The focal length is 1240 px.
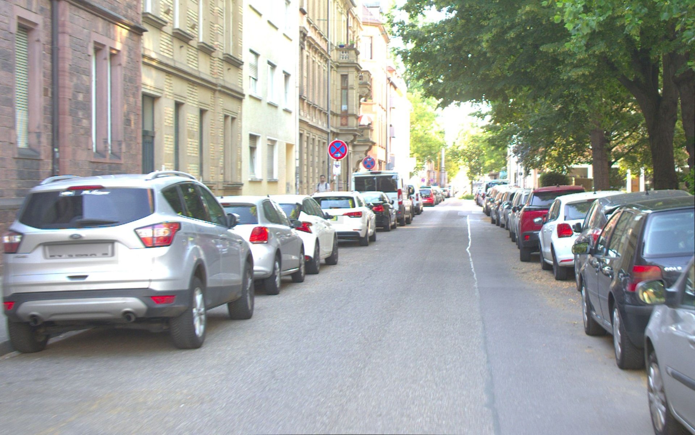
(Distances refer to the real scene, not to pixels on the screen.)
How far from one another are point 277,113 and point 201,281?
102ft

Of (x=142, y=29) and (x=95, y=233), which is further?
(x=142, y=29)

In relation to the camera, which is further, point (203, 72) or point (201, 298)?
point (203, 72)

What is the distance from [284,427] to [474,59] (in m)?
36.2

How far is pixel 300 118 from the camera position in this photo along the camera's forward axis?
158 feet

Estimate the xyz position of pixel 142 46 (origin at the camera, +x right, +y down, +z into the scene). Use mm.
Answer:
(-4118, -3353, 25144)

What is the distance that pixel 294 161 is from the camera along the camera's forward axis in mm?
46162

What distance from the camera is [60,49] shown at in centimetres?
2082

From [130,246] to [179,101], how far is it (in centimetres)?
1830

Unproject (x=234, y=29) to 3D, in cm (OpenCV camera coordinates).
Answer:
(-312, -514, 3506)

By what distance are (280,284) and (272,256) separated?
479 mm

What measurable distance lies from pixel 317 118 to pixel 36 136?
33011 millimetres

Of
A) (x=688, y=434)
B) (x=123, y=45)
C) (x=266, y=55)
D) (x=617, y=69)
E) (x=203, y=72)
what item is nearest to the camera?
(x=688, y=434)

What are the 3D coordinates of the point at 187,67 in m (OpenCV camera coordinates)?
(-3.74, -3.42, 29.47)

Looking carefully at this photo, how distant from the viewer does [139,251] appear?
11.1 meters

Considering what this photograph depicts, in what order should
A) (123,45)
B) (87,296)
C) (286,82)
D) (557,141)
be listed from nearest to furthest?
(87,296) → (123,45) → (286,82) → (557,141)

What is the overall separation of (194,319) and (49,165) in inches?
373

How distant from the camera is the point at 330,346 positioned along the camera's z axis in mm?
11900

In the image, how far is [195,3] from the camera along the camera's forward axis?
101 feet

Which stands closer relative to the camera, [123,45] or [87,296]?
[87,296]

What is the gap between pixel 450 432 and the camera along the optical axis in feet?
26.5

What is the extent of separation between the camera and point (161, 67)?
27.4m

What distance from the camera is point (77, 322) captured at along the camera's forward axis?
1109cm
